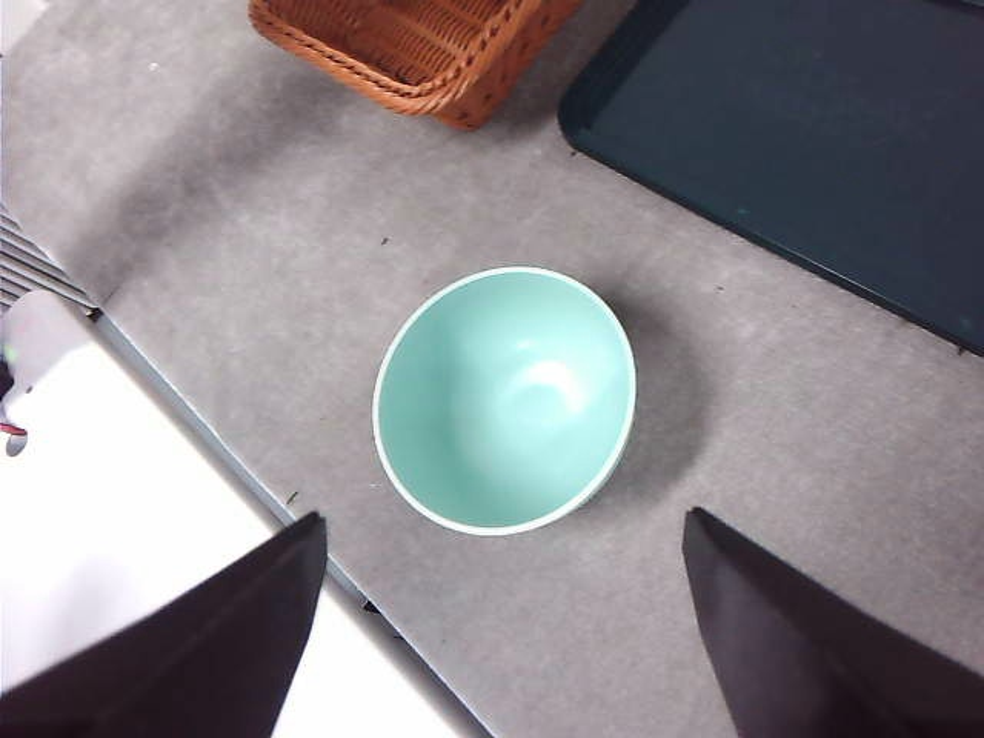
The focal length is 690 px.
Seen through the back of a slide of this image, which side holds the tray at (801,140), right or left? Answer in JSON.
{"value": "left"}

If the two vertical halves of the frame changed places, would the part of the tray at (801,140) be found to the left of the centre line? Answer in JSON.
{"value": "yes"}

